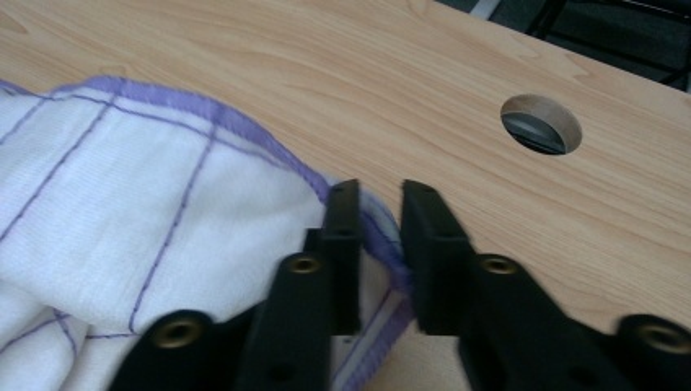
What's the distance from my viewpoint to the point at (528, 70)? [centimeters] Approximately 24.4 centimeters
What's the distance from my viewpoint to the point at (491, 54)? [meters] Approximately 0.251 meters
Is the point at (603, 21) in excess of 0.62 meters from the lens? Yep
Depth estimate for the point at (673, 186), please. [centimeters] Approximately 20.0 centimeters
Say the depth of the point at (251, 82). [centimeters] Approximately 22.0 centimeters
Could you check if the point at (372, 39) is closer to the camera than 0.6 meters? Yep
